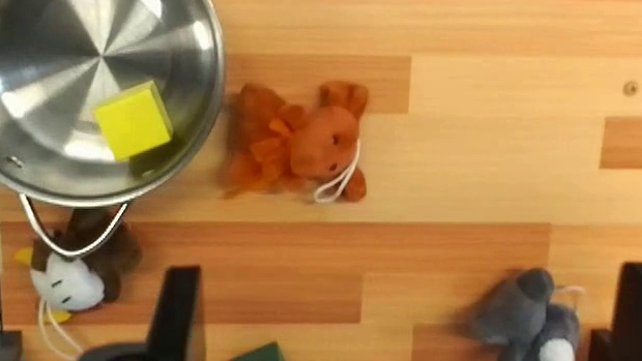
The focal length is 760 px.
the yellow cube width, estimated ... 1.4 inches
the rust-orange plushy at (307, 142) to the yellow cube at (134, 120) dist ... 3.5 inches
